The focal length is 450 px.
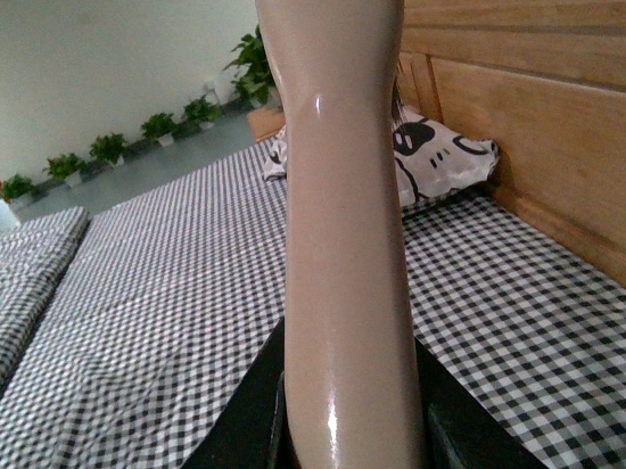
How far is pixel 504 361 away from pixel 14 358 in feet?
3.029

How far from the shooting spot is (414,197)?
798mm

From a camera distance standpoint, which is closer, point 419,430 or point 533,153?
point 419,430

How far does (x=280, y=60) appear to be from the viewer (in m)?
0.109

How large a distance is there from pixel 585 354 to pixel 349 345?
0.530 m

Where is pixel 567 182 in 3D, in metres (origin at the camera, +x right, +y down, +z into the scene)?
(0.336, -0.068, 0.604)

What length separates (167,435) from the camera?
2.005 ft

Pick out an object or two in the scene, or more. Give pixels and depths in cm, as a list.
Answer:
- smooth pinkish-beige handle [340,241]: 8.6 cm

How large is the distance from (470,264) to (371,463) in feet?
2.176

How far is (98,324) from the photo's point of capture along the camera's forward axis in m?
0.931

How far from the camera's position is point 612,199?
534 mm

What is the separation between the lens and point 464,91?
30.44 inches

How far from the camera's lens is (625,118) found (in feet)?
1.549

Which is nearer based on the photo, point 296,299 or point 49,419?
point 296,299

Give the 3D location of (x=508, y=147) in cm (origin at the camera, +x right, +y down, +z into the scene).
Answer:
(30.3, -13.5, 71.0)

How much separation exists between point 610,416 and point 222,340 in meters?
0.534

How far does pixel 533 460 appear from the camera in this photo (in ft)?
0.205

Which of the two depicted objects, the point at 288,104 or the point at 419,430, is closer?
the point at 419,430
